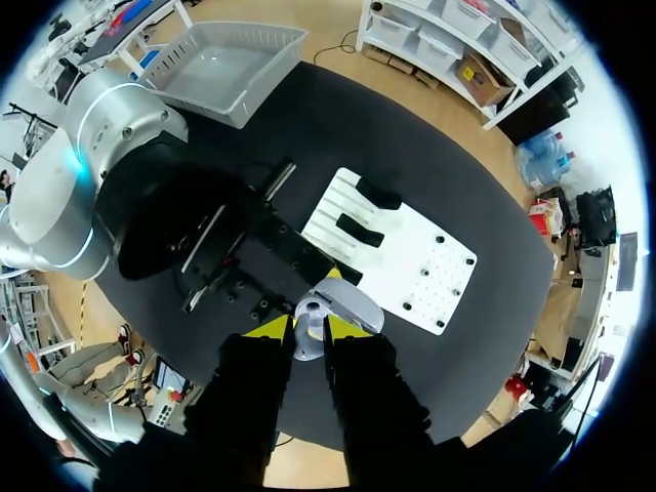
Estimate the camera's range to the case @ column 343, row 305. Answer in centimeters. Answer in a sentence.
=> The range from the camera to the case @ column 343, row 305 is 11.9cm.
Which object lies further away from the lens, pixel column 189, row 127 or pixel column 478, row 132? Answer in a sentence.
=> Depth comparison of pixel column 189, row 127 and pixel column 478, row 132: the farther is pixel column 478, row 132.
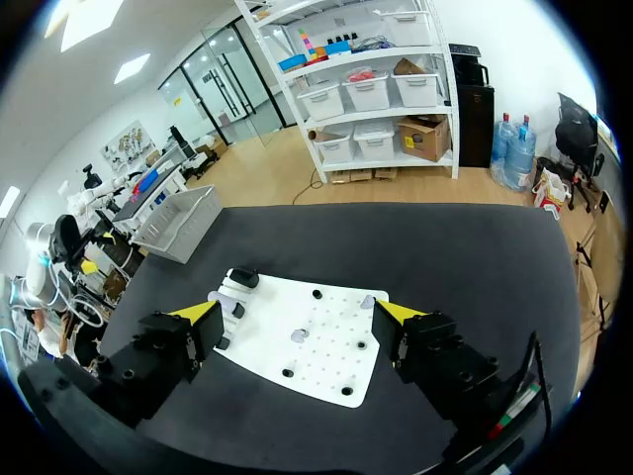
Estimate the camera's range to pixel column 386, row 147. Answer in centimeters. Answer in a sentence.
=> The range from the camera to pixel column 386, row 147 is 137.1cm.
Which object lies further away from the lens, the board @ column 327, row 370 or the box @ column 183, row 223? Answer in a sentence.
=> Depth comparison of the board @ column 327, row 370 and the box @ column 183, row 223: the farther is the box.
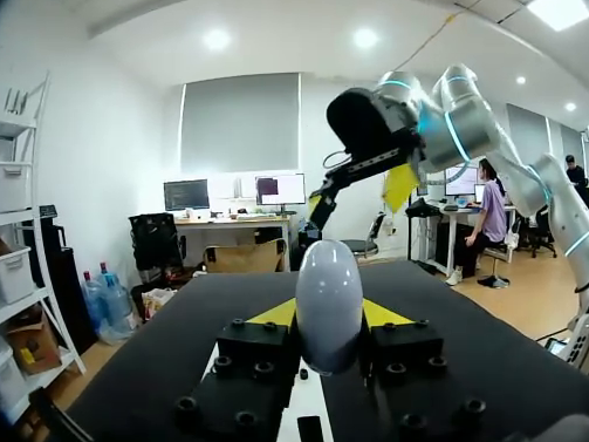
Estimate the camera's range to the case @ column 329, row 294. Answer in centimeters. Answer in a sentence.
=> The range from the camera to the case @ column 329, row 294 is 7.7cm.
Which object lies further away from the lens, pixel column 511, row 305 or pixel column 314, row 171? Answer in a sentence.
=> Depth comparison of pixel column 511, row 305 and pixel column 314, row 171: the farther is pixel column 314, row 171.
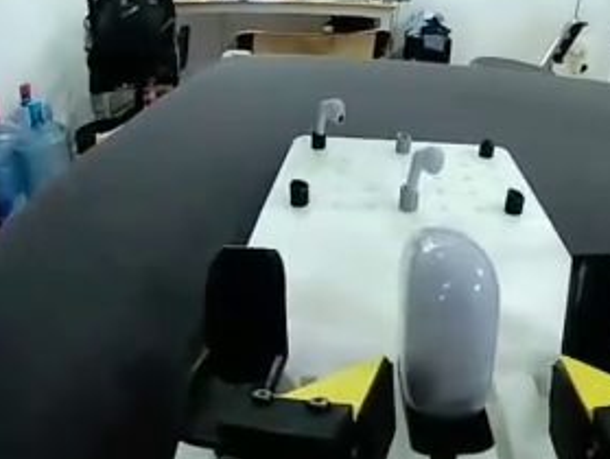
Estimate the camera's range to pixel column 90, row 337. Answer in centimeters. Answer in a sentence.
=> The range from the camera to pixel column 90, row 337 is 18.2cm.
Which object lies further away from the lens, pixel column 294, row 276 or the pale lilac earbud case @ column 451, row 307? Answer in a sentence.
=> Depth comparison of pixel column 294, row 276 and the pale lilac earbud case @ column 451, row 307: the farther is pixel column 294, row 276.
